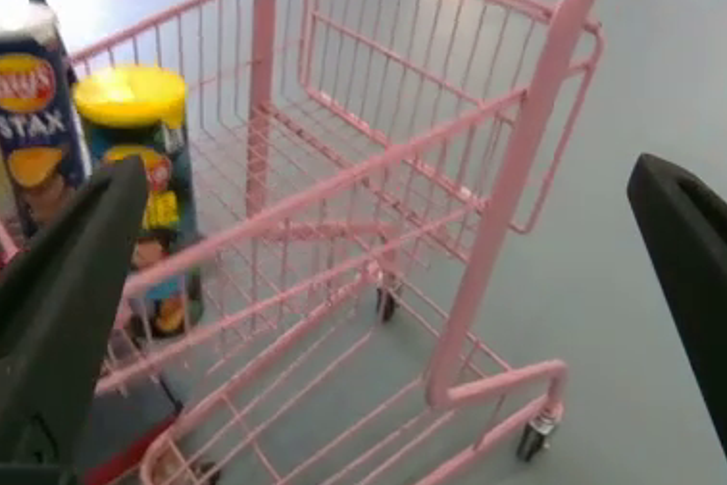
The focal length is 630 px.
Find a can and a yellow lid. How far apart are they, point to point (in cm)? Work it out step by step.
Can: at (12, 37), depth ≈ 47.1 cm
Yellow lid: at (131, 95), depth ≈ 38.8 cm
Offset in the image plane ≈ 13.0 cm
Depth offset = 47.1 - 38.8 = 8.3 cm
Straight-line distance = √(offset in the image plane² + depth offset²) = √(13.0² + 8.3²) = 15.4 cm
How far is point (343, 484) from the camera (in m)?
0.994
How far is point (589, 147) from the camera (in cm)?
159.6
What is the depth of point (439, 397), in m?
0.680
